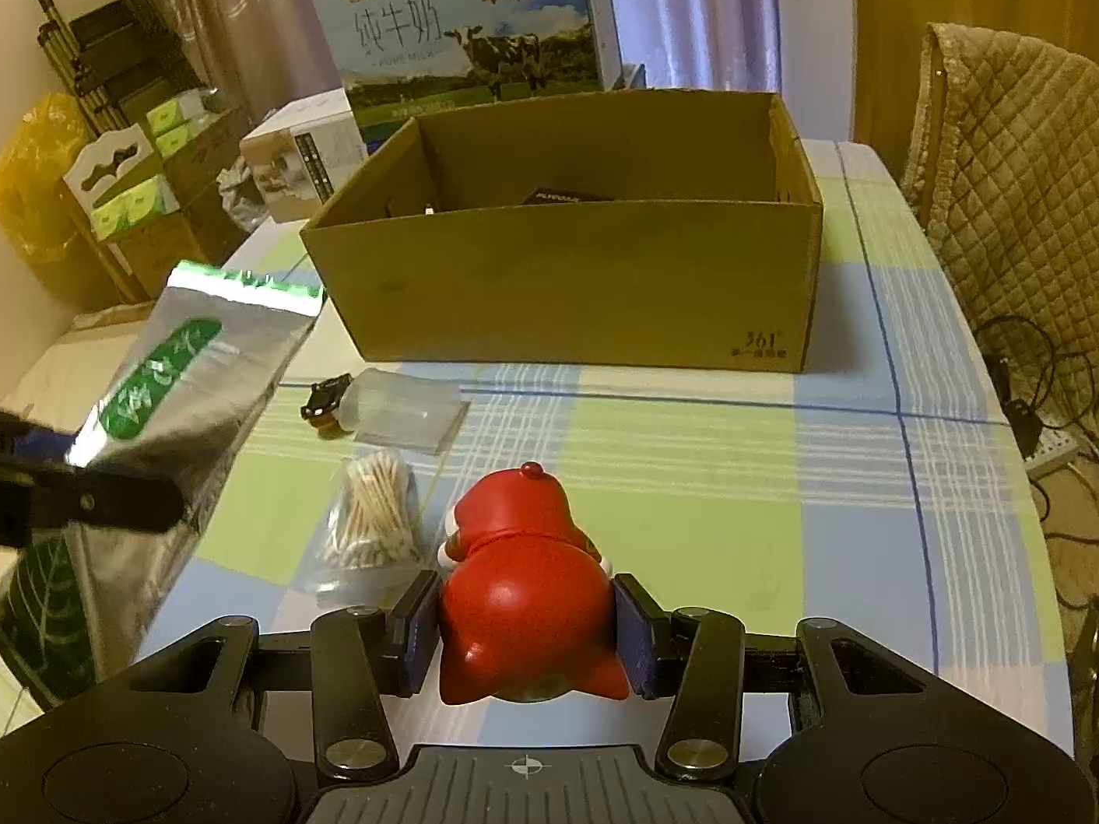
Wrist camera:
required jaw opening for the red toy at (528,594) (m) = 0.037
farther of the cardboard box at (693,268) and the red toy at (528,594) = cardboard box
